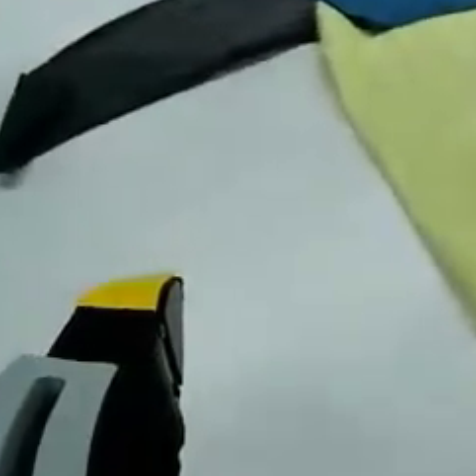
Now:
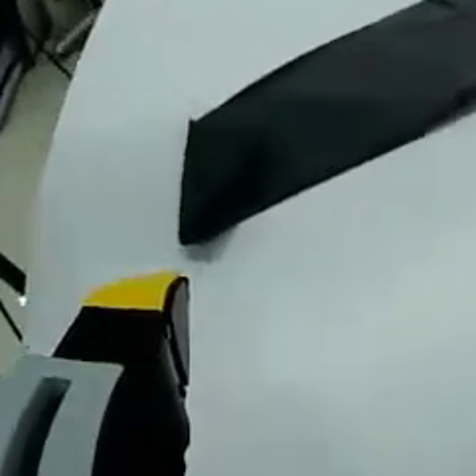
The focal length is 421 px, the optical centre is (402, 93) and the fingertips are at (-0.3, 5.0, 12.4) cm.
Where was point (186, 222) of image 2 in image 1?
out of view
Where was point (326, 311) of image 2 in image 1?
[86, 230]
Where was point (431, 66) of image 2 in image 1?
[214, 25]
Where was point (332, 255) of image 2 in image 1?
[99, 184]
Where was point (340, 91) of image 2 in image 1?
[141, 46]
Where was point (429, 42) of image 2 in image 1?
[225, 4]
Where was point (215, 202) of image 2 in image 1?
[22, 139]
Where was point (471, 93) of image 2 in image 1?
[245, 50]
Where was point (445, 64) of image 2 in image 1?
[228, 23]
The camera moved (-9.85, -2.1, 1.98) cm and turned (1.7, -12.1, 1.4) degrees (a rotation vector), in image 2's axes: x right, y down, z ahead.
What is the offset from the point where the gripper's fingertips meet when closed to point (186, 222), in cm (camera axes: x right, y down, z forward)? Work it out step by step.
Match in image 1: out of view, so can't triangulate
Estimated depth ~ 21.0 cm
Right of the camera ~ -12.4 cm
Down from the camera ~ 7.4 cm
Offset = (right, down, depth) - fingertips = (-12.4, 7.4, 21.0) - (-0.3, 5.0, 12.4) = (-12.1, 2.4, 8.6) cm
Would the fingertips close on that exact spot? no
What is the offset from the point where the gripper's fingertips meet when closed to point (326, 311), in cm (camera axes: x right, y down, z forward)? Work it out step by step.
Match in image 1: (86, 230)
Lens distortion: too large to triangulate
Estimated depth ~ 18.5 cm
Right of the camera ~ -3.7 cm
Down from the camera ~ 10.7 cm
Offset = (right, down, depth) - fingertips = (-3.7, 10.7, 18.5) - (-0.3, 5.0, 12.4) = (-3.4, 5.7, 6.1) cm
Would the fingertips close on that exact spot? no
